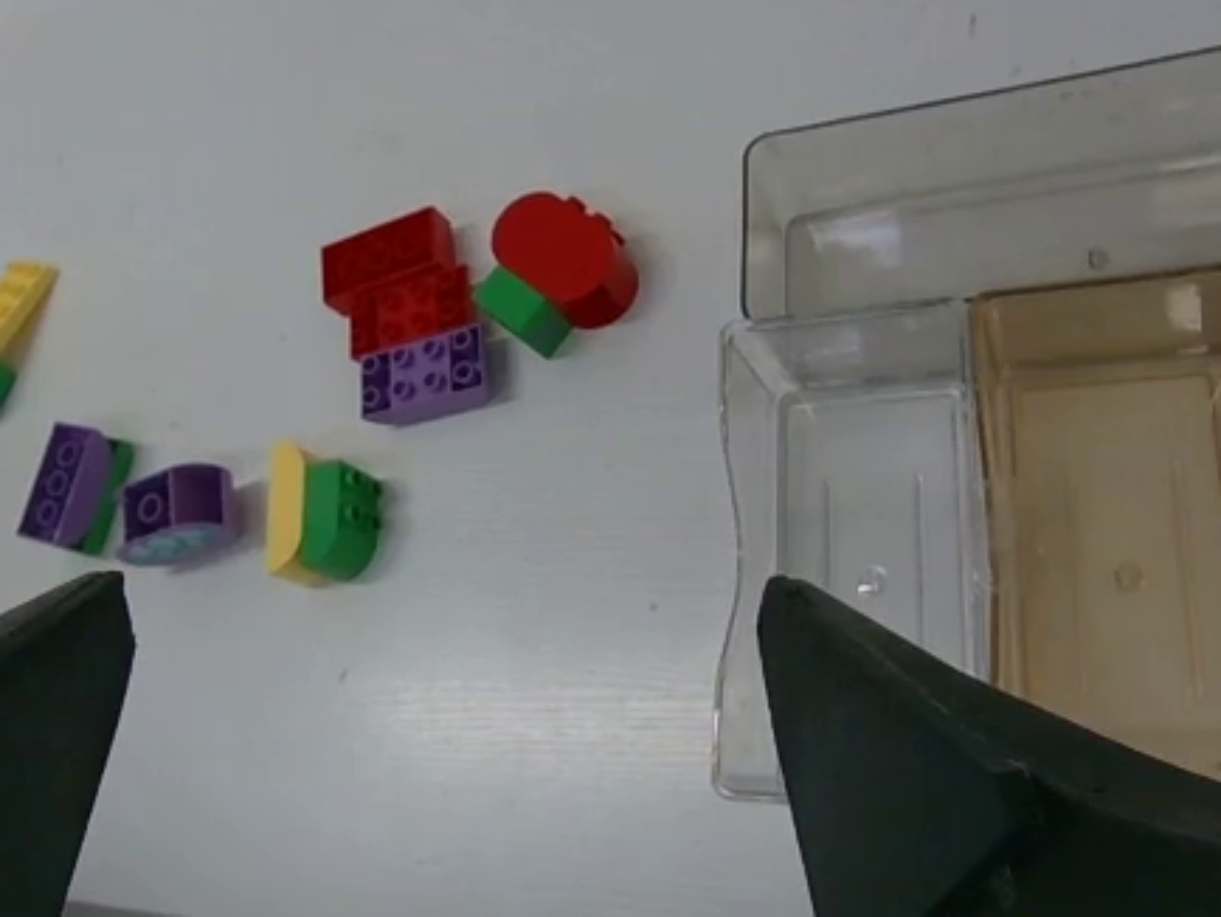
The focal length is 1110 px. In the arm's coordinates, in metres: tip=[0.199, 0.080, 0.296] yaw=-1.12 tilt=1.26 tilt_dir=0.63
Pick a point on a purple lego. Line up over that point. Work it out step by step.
Purple lego: at (431, 378)
Going straight down, the gripper lands at: (860, 757)
Gap right in the picture ≈ -0.161 m
Gap up in the picture ≈ 0.168 m
Picture right, in the arm's axes = (cos(yaw), sin(yaw)) = (cos(-1.12), sin(-1.12)) = (0.436, -0.900)
Picture up, in the arm's axes = (-sin(yaw), cos(yaw)) = (0.900, 0.436)
Move = gap right * picture right + gap up * picture up = -0.161 * (0.436, -0.900) + 0.168 * (0.900, 0.436) = (0.081, 0.218) m
Target = tip + move = (0.199, 0.080) + (0.081, 0.218) = (0.280, 0.298) m
Distance to move = sqrt(0.081^2 + 0.218^2) = 0.233 m
Lined up to begin with (within 0.02 m)? 0.233 >= 0.02, so no
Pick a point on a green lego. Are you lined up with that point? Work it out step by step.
Green lego: at (510, 302)
Going straight down, the gripper lands at: (860, 757)
Gap right in the picture ≈ -0.116 m
Gap up in the picture ≈ 0.189 m
Picture right, in the arm's axes = (cos(yaw), sin(yaw)) = (cos(-1.12), sin(-1.12)) = (0.436, -0.900)
Picture up, in the arm's axes = (-sin(yaw), cos(yaw)) = (0.900, 0.436)
Move = gap right * picture right + gap up * picture up = -0.116 * (0.436, -0.900) + 0.189 * (0.900, 0.436) = (0.120, 0.187) m
Target = tip + move = (0.199, 0.080) + (0.120, 0.187) = (0.319, 0.267) m
Distance to move = sqrt(0.120^2 + 0.187^2) = 0.222 m
Lined up (within 0.02 m)? 0.222 >= 0.02, so no
